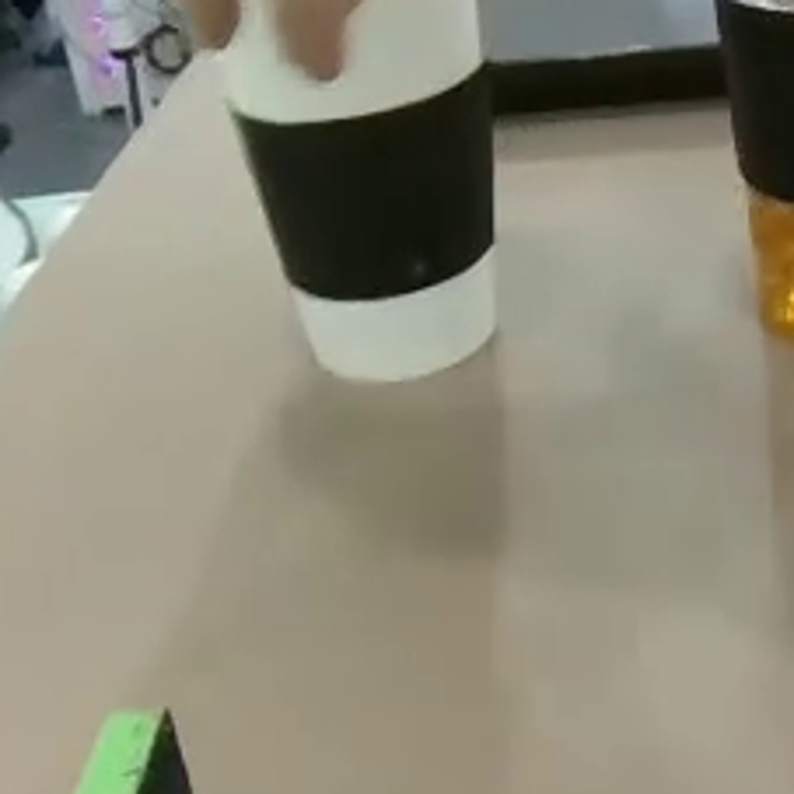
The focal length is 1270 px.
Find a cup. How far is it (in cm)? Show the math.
Position in the image: (372, 159)
Endpoints: (257, 178), (489, 150)
Apparent size = √((489 - 257)² + (178 - 150)²) = 234 px
True size ≈ 6.7 cm
Distance from the camera = focal length · true size / apparent size = 1270 · 6.7 / 234 = 36.4 cm
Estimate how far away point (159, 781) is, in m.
0.121
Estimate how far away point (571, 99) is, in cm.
54.2
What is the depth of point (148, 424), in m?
0.379
